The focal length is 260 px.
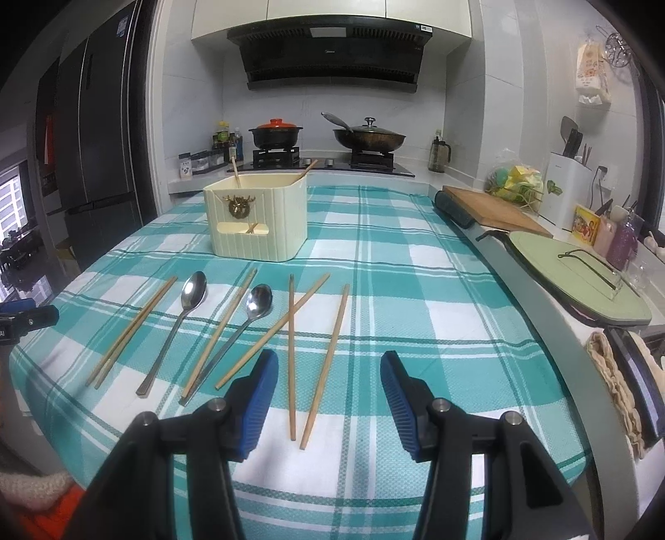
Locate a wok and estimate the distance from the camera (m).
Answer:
(369, 139), 0.874 m

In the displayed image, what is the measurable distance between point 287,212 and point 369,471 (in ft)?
1.12

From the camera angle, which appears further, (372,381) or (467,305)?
(467,305)

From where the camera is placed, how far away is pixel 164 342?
24.9 cm

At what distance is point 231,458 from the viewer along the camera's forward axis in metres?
0.06

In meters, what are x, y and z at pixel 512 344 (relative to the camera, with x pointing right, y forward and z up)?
(0.229, 0.251, -0.071)

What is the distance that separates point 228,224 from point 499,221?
50.8cm

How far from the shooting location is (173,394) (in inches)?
7.63

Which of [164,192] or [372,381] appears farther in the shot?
[164,192]

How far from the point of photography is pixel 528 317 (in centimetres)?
28.5

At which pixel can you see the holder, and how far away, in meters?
(258, 218), 0.365 meters

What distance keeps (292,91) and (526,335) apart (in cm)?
144.5

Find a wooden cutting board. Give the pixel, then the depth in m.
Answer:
(495,212), 0.469 m

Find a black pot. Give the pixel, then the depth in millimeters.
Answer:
(275, 133), 927 millimeters

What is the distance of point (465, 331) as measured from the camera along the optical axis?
0.909 feet

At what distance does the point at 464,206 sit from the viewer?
509 mm

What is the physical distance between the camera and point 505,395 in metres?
0.19

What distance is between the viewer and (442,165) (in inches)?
43.27

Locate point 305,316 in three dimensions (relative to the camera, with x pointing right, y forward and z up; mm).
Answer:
(-27, 299, -35)

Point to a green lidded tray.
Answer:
(582,278)

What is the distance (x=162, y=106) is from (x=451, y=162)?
4.326 feet

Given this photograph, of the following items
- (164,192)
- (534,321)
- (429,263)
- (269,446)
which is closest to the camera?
(269,446)
